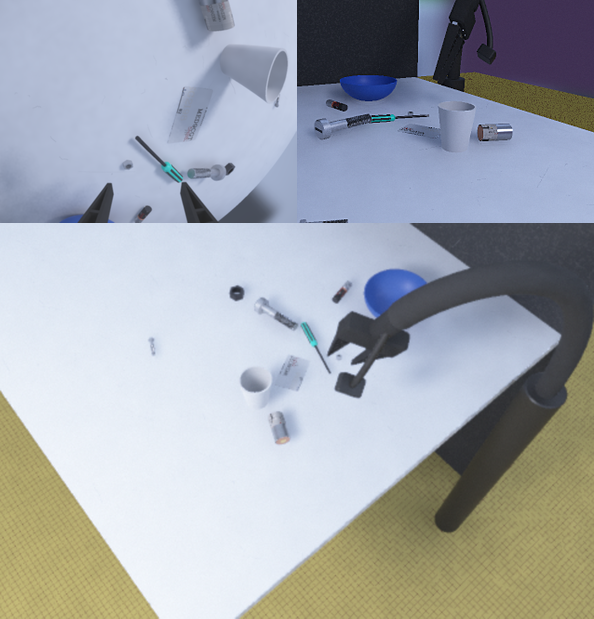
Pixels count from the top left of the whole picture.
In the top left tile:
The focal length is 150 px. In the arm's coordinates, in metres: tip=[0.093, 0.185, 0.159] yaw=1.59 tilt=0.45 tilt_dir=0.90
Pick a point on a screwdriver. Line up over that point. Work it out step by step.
Screwdriver: at (164, 165)
Going straight down, the gripper lands at: (119, 127)
Offset right in the image ≈ 0.057 m
Offset up in the image ≈ -0.079 m
Image right, in the arm's axes = (cos(yaw), sin(yaw)) = (cos(1.59), sin(1.59)) = (-0.019, 1.000)
Image up, in the arm's axes = (-sin(yaw), cos(yaw)) = (-1.000, -0.019)
Move = offset right × image right + offset up × image up = 0.057 × (-0.019, 1.000) + (-0.079) × (-1.000, -0.019) = (0.078, 0.059) m
Goal = tip + move = (0.093, 0.185) + (0.078, 0.059) = (0.171, 0.244) m
Length of the move = √(0.078² + 0.059²) = 0.098 m
Lined up to begin with (within 0.02 m)? 0.098 ≥ 0.02, so no
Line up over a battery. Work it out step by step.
Battery: at (217, 14)
Going straight down, the gripper lands at: (119, 127)
Offset right in the image ≈ 0.098 m
Offset up in the image ≈ 0.126 m
Image right, in the arm's axes = (cos(yaw), sin(yaw)) = (cos(1.59), sin(1.59)) = (-0.019, 1.000)
Image up, in the arm's axes = (-sin(yaw), cos(yaw)) = (-1.000, -0.019)
Move = offset right × image right + offset up × image up = 0.098 × (-0.019, 1.000) + 0.126 × (-1.000, -0.019) = (-0.128, 0.096) m
Goal = tip + move = (0.093, 0.185) + (-0.128, 0.096) = (-0.035, 0.281) m
Length of the move = √((-0.128)² + 0.096²) = 0.160 m
Lined up to begin with (within 0.02 m)? 0.160 ≥ 0.02, so no
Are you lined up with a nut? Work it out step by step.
Nut: at (128, 166)
Going straight down, the gripper lands at: (119, 127)
Offset right in the image ≈ 0.004 m
Offset up in the image ≈ -0.066 m
Image right, in the arm's axes = (cos(yaw), sin(yaw)) = (cos(1.59), sin(1.59)) = (-0.019, 1.000)
Image up, in the arm's axes = (-sin(yaw), cos(yaw)) = (-1.000, -0.019)
Move = offset right × image right + offset up × image up = 0.004 × (-0.019, 1.000) + (-0.066) × (-1.000, -0.019) = (0.066, 0.005) m
Goal = tip + move = (0.093, 0.185) + (0.066, 0.005) = (0.159, 0.190) m
Length of the move = √(0.066² + 0.005²) = 0.066 m
Lined up (within 0.02 m)? 0.066 ≥ 0.02, so no
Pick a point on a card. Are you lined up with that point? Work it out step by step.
Card: at (189, 114)
Going straight down, the gripper lands at: (119, 127)
Offset right in the image ≈ 0.096 m
Offset up in the image ≈ -0.003 m
Image right, in the arm's axes = (cos(yaw), sin(yaw)) = (cos(1.59), sin(1.59)) = (-0.019, 1.000)
Image up, in the arm's axes = (-sin(yaw), cos(yaw)) = (-1.000, -0.019)
Move = offset right × image right + offset up × image up = 0.096 × (-0.019, 1.000) + (-0.003) × (-1.000, -0.019) = (0.001, 0.096) m
Goal = tip + move = (0.093, 0.185) + (0.001, 0.096) = (0.094, 0.281) m
Length of the move = √(0.001² + 0.096²) = 0.096 m
Lined up (within 0.02 m)? 0.096 ≥ 0.02, so no
